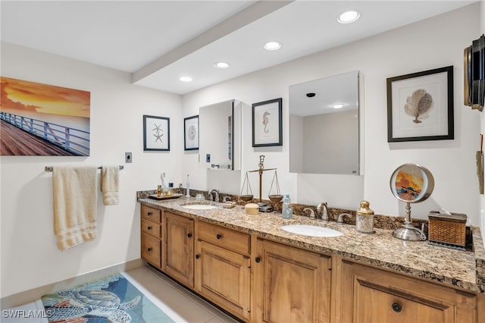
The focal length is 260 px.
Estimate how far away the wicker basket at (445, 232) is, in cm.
141.5
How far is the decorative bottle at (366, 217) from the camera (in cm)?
169.6
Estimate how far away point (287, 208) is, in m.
2.133
